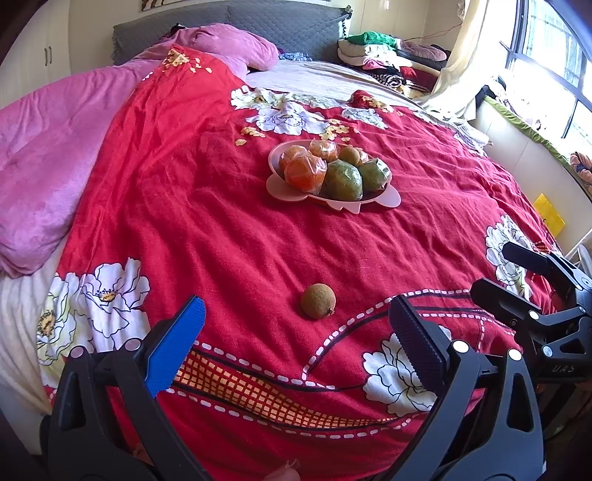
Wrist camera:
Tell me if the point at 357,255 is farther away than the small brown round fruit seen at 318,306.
yes
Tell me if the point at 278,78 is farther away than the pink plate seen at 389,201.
yes
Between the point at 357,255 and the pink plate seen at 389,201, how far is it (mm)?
That's roughly 92mm.
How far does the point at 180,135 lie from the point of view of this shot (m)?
I'd say 0.312m.
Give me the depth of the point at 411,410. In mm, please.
The point at 411,410 sits about 118mm away.
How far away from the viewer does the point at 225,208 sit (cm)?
I'd say 22.2cm.
